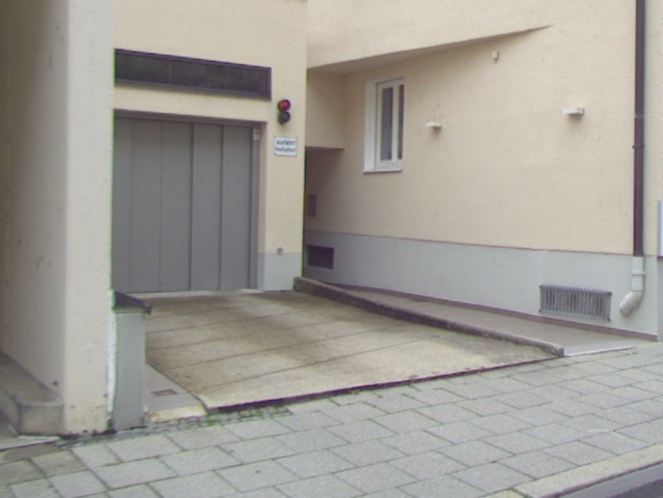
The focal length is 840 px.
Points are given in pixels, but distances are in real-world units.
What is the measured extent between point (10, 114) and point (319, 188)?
7.94 m

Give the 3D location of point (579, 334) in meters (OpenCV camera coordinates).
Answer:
(2.56, 0.86, 8.42)

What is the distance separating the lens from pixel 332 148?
14.1m

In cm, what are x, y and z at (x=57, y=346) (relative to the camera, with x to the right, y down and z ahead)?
(-164, 56, 550)

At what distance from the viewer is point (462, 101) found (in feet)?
35.4

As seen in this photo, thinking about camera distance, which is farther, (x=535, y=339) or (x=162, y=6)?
(x=162, y=6)

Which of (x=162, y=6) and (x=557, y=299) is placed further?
(x=162, y=6)

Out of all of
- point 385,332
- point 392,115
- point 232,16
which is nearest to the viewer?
point 385,332

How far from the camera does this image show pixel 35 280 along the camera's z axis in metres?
10.1

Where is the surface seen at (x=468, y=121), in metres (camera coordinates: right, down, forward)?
(1.78, -1.59, 10.71)

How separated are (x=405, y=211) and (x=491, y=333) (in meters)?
4.16

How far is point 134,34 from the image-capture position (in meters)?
10.5

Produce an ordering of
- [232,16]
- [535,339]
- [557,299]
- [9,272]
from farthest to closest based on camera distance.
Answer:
[232,16] → [557,299] → [535,339] → [9,272]

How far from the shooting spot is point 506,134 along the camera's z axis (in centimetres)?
1004

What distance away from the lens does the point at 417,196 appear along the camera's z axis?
11.8 m

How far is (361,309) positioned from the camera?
9.65m

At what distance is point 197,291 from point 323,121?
3.74 metres

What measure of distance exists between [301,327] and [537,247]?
9.81ft

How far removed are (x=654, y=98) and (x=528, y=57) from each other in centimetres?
188

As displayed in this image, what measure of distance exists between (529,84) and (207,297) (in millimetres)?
4578

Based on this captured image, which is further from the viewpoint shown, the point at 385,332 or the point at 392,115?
the point at 392,115

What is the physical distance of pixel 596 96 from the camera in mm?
8788

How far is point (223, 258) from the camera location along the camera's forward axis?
11.5m
